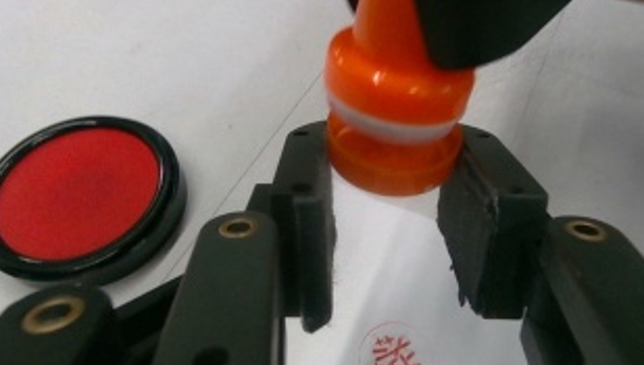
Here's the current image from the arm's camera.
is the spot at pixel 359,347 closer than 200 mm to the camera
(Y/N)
Y
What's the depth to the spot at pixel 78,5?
248 mm
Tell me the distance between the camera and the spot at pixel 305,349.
143 mm
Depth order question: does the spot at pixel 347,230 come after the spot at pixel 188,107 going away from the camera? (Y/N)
N
